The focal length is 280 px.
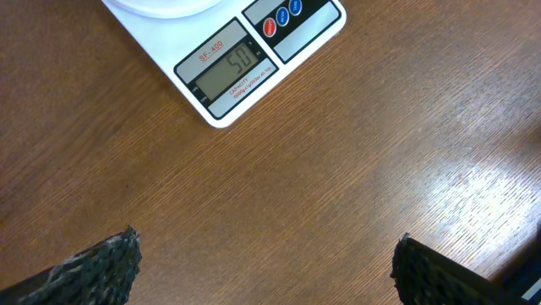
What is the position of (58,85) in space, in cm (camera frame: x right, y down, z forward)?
(-18.6, -5.9, 23.8)

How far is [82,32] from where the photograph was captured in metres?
0.24

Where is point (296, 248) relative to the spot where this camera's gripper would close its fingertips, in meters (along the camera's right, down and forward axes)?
(0.023, 0.048, 0.141)

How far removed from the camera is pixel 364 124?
9.68 inches

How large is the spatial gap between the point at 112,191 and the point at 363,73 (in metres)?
0.24

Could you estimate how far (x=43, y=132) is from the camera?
0.770 feet

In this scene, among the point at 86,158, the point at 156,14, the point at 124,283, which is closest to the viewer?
the point at 124,283

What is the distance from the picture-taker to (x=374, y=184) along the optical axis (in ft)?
0.80

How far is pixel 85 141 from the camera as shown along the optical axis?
0.24m

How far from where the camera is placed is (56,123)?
0.773 ft

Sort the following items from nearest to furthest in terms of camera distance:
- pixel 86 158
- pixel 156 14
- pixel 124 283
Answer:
pixel 124 283 → pixel 156 14 → pixel 86 158

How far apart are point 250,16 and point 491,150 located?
0.808 ft

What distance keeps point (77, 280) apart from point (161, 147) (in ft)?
0.60

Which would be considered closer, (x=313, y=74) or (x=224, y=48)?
(x=224, y=48)

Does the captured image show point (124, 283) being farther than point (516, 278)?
No

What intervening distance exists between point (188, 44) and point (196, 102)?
0.05 meters

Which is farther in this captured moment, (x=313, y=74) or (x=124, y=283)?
(x=313, y=74)

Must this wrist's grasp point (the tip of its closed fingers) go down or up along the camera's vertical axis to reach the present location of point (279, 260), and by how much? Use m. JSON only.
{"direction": "down", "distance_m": 0.058}

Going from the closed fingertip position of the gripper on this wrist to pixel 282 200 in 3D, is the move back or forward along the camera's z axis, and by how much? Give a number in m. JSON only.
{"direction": "forward", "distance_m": 0.143}

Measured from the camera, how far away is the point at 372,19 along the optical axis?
0.25 m

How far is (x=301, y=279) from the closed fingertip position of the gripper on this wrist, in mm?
160

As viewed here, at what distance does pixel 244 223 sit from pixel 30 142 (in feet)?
0.65

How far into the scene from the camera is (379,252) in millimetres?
239

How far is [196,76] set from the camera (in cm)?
22.2

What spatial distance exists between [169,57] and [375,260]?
0.24m

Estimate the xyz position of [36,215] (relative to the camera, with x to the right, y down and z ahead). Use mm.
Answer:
(-198, 53, 230)

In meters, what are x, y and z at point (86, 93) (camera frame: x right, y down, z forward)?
(-0.162, -0.052, 0.238)
